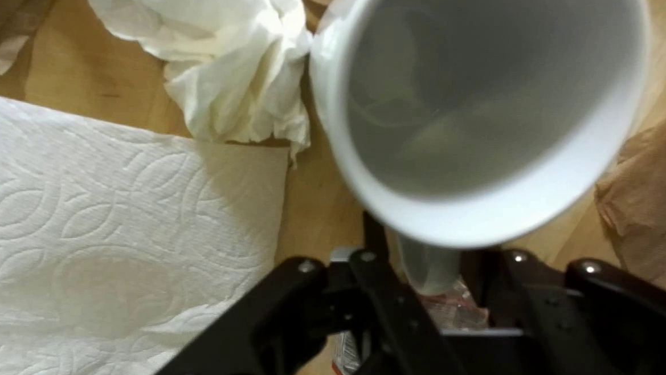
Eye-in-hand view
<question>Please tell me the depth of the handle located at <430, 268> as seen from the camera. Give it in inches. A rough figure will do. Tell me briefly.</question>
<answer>About 6 inches.</answer>
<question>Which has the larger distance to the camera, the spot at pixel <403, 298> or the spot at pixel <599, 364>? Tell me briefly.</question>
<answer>Looks like the spot at pixel <403, 298>.</answer>
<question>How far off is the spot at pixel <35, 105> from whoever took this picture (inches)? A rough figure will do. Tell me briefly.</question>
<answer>7 inches from the camera.</answer>
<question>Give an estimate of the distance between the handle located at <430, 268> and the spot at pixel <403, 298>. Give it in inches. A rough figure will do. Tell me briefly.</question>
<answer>Roughly 2 inches in a straight line.</answer>
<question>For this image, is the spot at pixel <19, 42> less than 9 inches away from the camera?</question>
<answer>yes</answer>
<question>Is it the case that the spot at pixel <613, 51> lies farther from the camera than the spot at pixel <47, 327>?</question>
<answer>no</answer>
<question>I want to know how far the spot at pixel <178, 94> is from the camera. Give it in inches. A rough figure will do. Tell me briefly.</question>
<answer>About 6 inches from the camera.</answer>
